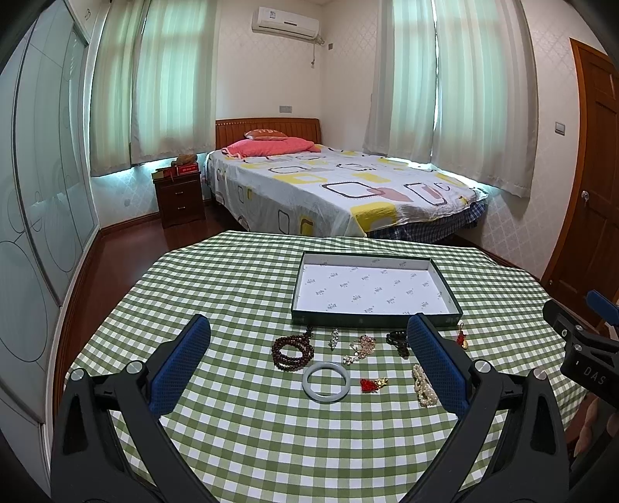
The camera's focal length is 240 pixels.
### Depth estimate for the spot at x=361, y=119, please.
Roughly 228 cm.

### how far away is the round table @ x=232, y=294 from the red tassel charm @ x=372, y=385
roughly 33 cm

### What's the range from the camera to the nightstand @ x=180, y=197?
The camera is 195 cm from the nightstand @ x=180, y=197.

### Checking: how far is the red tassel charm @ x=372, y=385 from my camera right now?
About 29 cm from the camera.

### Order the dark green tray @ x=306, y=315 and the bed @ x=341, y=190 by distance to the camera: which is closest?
I'd say the dark green tray.

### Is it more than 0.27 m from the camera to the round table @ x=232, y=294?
Yes

